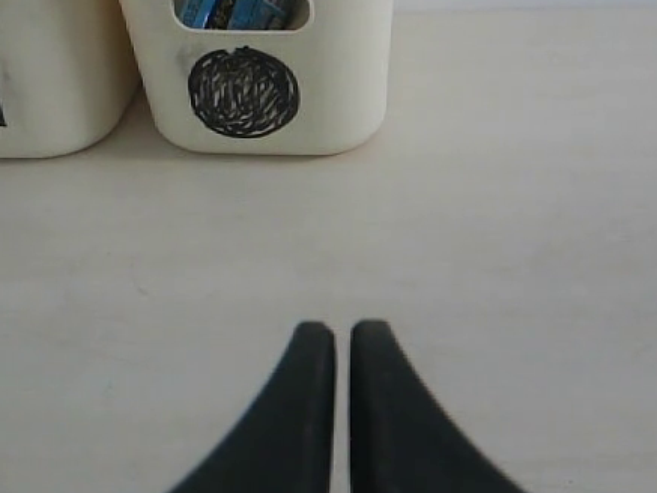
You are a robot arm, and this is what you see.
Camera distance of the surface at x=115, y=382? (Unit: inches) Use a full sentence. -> The camera is separated from the surface at x=115, y=382 by 14 in.
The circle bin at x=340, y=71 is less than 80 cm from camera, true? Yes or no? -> yes
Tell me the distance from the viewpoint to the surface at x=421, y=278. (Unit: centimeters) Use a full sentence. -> The distance between the lens and the surface at x=421, y=278 is 39 cm.
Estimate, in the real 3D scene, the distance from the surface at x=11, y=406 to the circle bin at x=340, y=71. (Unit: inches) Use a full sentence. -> The distance separating the surface at x=11, y=406 and the circle bin at x=340, y=71 is roughly 10 in.
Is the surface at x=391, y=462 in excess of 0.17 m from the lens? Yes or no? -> no
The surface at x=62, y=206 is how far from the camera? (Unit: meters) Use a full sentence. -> Along the camera's viewing axis, the surface at x=62, y=206 is 0.45 m out.
